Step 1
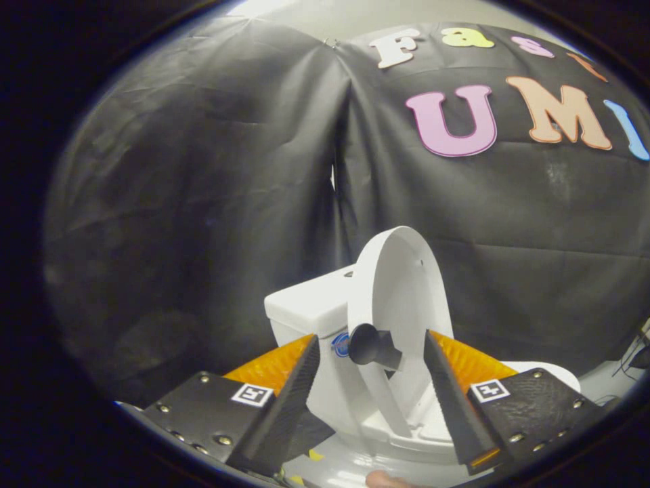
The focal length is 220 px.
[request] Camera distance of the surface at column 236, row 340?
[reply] 0.527m
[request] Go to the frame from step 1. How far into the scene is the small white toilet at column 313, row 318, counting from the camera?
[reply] 0.227m
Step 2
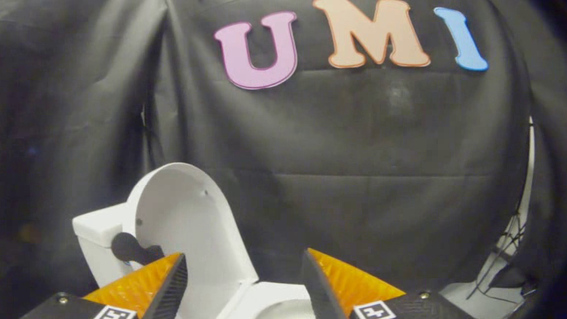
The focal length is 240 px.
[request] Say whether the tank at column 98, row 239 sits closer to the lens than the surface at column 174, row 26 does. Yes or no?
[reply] yes
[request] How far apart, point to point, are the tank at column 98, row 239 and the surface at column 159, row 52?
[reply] 0.877m
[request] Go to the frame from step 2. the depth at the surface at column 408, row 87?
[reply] 0.682m
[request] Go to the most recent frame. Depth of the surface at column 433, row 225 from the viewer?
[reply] 0.689m
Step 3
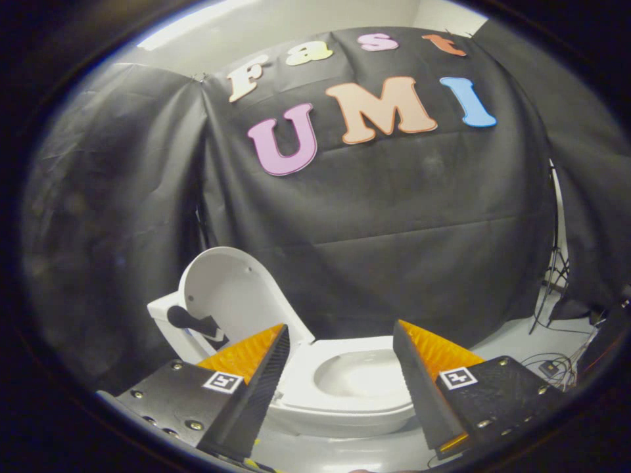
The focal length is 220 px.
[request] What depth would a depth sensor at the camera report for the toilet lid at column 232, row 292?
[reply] 0.506m
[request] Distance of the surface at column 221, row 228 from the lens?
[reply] 0.870m
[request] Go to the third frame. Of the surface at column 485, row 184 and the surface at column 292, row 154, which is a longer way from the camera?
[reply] the surface at column 292, row 154
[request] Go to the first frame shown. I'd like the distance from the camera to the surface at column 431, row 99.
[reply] 0.593m
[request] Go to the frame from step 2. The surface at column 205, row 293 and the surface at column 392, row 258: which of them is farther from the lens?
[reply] the surface at column 392, row 258
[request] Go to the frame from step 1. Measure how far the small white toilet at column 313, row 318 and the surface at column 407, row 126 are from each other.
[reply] 0.830m
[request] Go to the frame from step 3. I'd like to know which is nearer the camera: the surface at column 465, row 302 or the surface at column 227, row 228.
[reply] the surface at column 465, row 302
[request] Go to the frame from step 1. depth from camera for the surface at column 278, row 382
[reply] 0.087m
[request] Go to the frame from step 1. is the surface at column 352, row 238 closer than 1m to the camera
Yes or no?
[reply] yes
